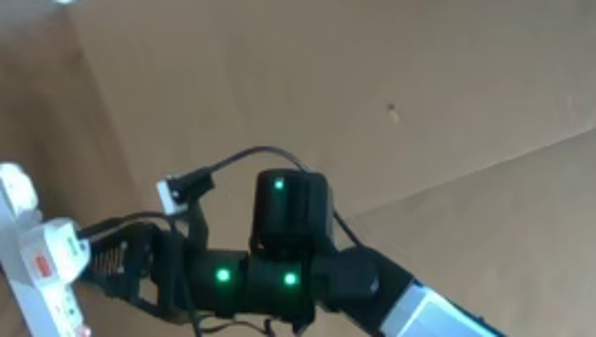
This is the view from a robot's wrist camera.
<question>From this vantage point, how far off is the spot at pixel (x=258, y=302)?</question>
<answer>approximately 60.0 cm</answer>
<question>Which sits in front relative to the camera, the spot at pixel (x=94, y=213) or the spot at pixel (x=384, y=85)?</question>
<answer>the spot at pixel (x=94, y=213)</answer>
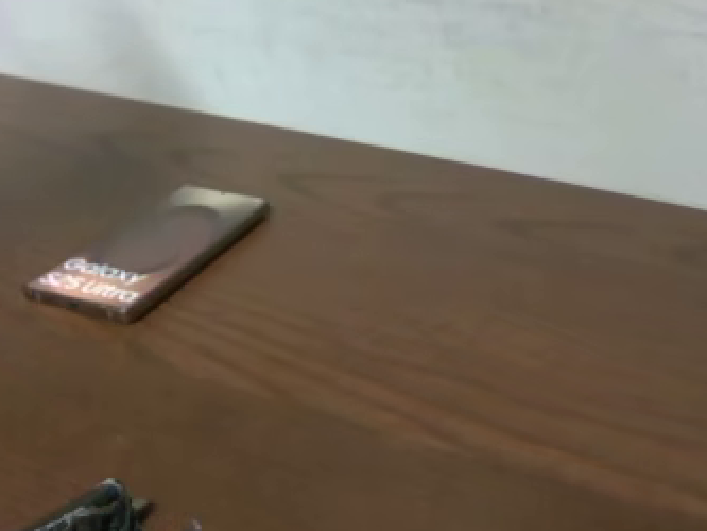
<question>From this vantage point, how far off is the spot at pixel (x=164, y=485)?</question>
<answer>approximately 31.8 cm</answer>
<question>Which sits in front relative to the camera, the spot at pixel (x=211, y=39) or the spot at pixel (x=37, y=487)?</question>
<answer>the spot at pixel (x=37, y=487)</answer>
